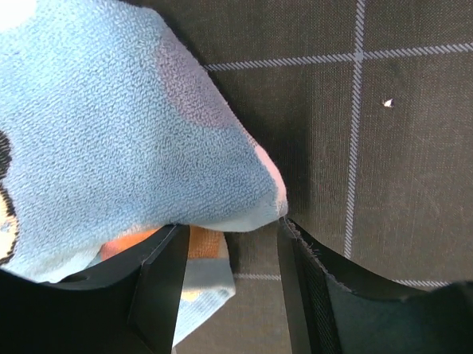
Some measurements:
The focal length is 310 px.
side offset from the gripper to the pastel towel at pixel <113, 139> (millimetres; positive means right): -49
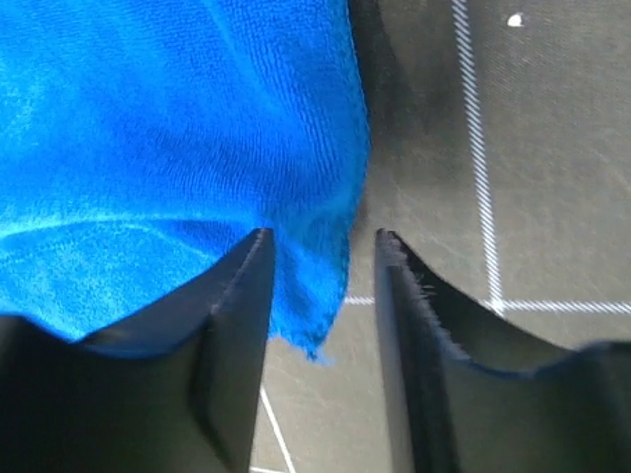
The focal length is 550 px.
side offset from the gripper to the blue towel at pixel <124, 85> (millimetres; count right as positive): -64
